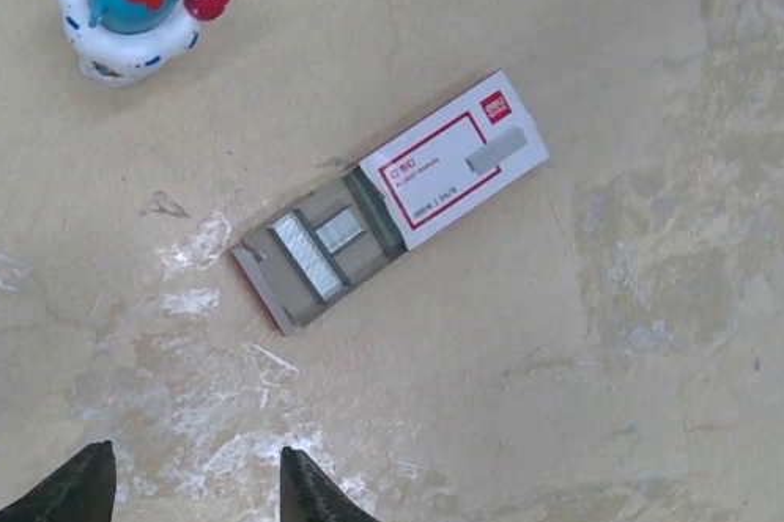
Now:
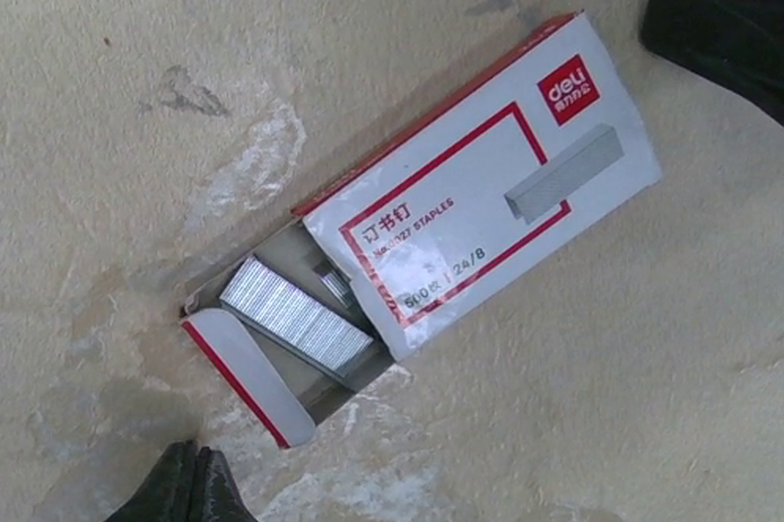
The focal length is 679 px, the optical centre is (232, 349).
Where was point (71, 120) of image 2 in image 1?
[102, 218]
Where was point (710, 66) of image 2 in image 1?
moved
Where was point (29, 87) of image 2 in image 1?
[80, 201]
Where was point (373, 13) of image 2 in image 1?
[266, 166]
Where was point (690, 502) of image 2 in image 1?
[492, 465]
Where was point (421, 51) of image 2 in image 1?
[293, 186]
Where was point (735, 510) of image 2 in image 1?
[524, 472]
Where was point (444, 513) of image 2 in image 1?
[328, 466]
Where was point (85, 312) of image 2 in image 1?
[104, 326]
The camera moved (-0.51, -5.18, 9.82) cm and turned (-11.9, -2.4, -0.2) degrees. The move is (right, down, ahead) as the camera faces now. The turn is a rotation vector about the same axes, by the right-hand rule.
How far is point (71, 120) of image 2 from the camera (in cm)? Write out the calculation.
In image 1: (102, 218)
Lens distortion: small
With the camera's turn undone = (102, 218) rotated by (11.9, 2.4, 0.2) degrees = (125, 64)
Shift in y = 64 − 120 = -56 px
Pixels from centre = 64 − 349 = -285 px
Depth = (focal length × move down − pixels from centre × move ahead) ÷ shift = (679 × (-5.18) − (-285) × 9.82) ÷ (-56) = (-3517.22 − (-2798.7)) ÷ (-56) = -718.52 ÷ (-56) = 12.8 cm
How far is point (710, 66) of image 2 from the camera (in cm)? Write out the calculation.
In image 1: it moved, so can't triangulate
Depth ≈ 12.9 cm
